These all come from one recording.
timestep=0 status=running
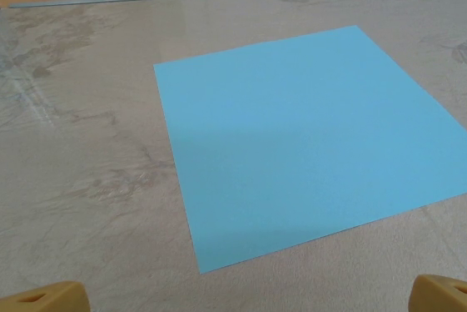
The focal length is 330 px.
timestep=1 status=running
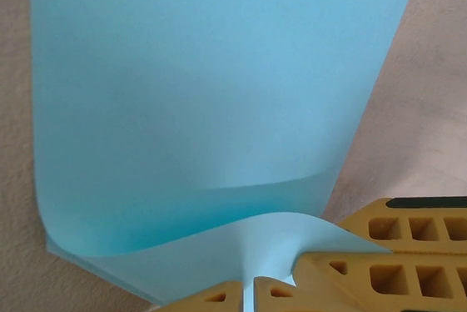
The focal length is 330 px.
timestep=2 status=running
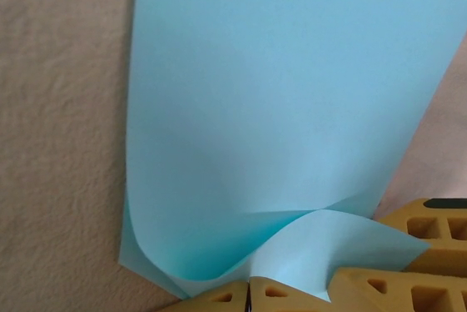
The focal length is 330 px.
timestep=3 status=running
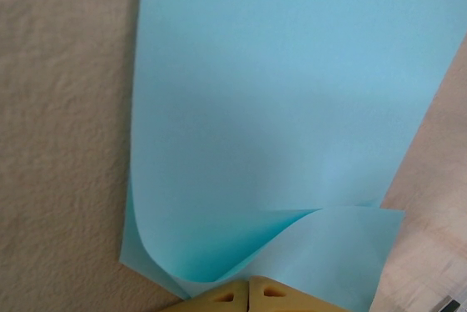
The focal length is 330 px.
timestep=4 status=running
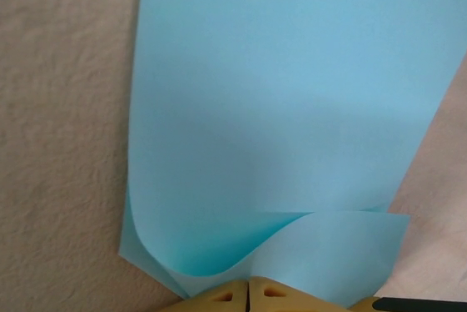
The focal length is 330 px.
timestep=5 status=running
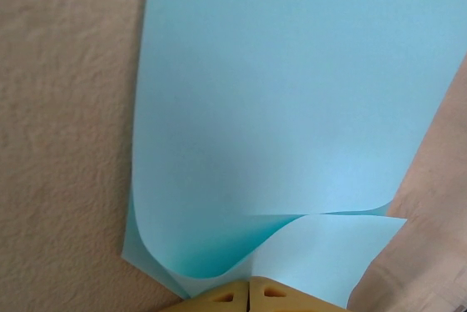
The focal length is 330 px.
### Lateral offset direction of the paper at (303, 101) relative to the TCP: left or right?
Right.

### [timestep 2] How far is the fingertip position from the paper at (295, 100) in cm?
Around 5.6 centimetres, I'd say.

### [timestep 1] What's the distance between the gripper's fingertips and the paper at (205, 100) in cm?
About 5.6 centimetres straight-line.

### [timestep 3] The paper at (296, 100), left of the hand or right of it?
The answer is right.

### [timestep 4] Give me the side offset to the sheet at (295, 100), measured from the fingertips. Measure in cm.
Just about 1.1 centimetres right.

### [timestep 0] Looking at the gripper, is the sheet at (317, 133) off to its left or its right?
Right!

